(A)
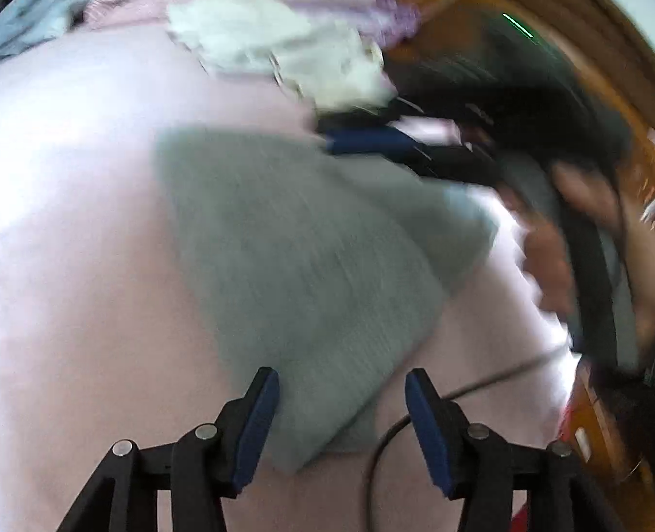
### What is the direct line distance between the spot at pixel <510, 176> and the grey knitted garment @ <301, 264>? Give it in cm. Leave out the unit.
13.2

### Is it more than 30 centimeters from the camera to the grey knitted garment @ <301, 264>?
no

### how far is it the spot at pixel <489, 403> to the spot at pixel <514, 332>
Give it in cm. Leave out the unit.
9.5

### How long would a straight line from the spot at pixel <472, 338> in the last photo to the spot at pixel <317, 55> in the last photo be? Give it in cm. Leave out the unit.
40.4

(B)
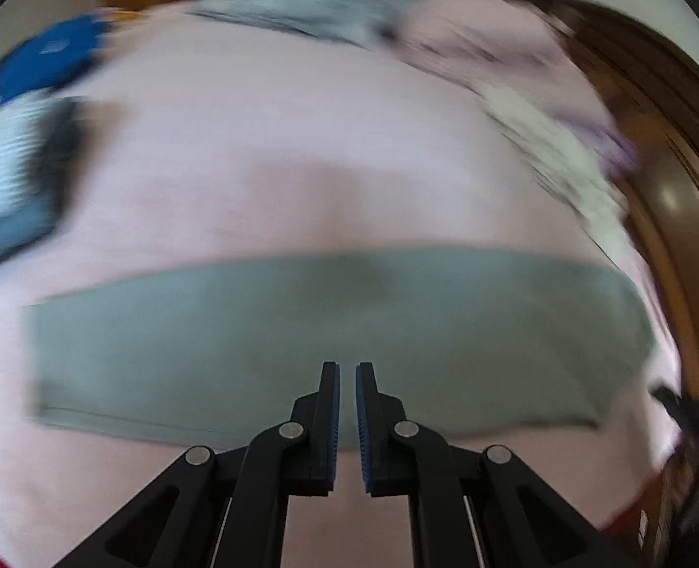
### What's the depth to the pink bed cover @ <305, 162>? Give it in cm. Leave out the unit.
28.4

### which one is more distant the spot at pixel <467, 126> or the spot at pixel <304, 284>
spot at pixel <467, 126>

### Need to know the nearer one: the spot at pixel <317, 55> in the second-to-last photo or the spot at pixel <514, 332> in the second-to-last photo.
spot at pixel <514, 332> in the second-to-last photo

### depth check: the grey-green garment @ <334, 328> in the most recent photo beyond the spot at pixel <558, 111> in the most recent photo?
no

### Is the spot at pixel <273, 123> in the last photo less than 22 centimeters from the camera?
no

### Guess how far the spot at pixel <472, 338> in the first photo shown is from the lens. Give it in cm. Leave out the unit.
21.9

